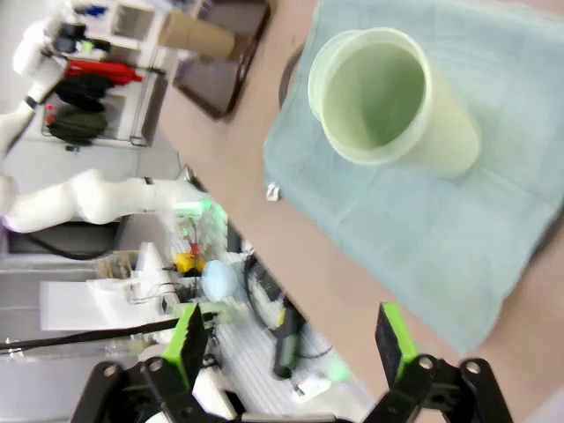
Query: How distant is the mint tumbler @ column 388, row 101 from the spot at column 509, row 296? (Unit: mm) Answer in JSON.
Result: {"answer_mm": 222}
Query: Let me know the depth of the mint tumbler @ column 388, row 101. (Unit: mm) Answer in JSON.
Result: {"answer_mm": 251}
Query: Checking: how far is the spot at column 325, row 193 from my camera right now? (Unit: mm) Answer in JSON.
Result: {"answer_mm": 416}
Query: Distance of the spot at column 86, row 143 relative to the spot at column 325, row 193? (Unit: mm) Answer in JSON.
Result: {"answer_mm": 4127}
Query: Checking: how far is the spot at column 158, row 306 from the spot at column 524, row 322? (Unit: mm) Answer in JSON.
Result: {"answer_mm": 1148}
